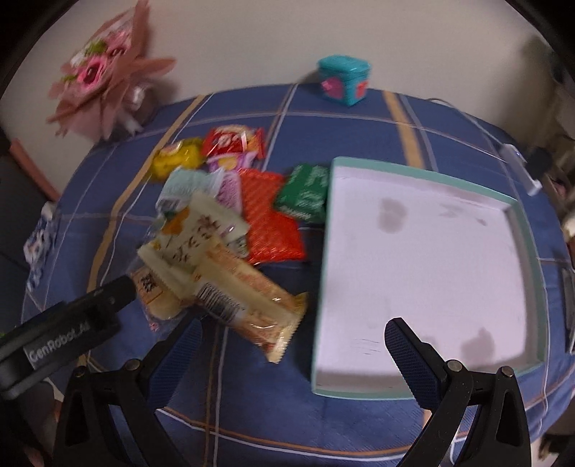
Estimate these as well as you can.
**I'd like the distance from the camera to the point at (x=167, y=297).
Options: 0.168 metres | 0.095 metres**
0.168 metres

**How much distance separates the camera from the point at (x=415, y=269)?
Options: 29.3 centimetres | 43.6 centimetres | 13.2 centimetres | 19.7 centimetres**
19.7 centimetres

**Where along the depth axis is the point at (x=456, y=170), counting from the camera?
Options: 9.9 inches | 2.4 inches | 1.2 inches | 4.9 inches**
9.9 inches

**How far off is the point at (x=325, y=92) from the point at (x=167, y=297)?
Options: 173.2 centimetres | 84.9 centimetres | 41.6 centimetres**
41.6 centimetres

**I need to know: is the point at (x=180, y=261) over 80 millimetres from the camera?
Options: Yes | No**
Yes

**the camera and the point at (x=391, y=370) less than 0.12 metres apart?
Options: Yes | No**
No

